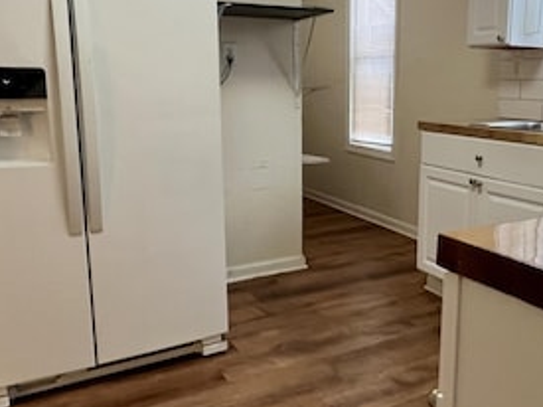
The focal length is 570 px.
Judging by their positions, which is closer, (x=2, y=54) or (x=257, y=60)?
(x=2, y=54)

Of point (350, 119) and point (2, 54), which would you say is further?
point (350, 119)

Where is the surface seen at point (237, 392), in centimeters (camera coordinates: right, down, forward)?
(-10, 71, 222)

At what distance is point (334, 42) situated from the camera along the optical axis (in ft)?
16.4

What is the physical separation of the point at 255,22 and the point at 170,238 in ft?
5.01

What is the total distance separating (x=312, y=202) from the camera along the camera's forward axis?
5452mm

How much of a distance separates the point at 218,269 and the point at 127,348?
452 mm

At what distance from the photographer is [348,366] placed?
235 centimetres

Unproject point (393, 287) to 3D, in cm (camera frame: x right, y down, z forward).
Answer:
(72, 48, 319)

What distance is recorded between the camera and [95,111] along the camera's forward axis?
2.10 meters

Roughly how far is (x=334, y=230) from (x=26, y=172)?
106 inches

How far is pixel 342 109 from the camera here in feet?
16.3

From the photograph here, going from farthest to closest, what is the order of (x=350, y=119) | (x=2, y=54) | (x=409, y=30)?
(x=350, y=119)
(x=409, y=30)
(x=2, y=54)

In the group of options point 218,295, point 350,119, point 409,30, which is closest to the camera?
point 218,295

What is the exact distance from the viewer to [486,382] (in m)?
0.67

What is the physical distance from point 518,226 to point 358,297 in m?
2.41

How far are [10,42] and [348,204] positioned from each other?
3394 mm

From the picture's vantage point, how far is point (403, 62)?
407 centimetres

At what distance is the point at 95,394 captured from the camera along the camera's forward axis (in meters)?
2.29

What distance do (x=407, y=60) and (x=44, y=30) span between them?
2.70 metres

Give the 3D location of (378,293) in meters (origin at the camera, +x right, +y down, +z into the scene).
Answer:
(0.61, 0.49, 3.11)

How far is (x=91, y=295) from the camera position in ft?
7.41

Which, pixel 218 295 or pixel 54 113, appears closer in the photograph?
pixel 54 113
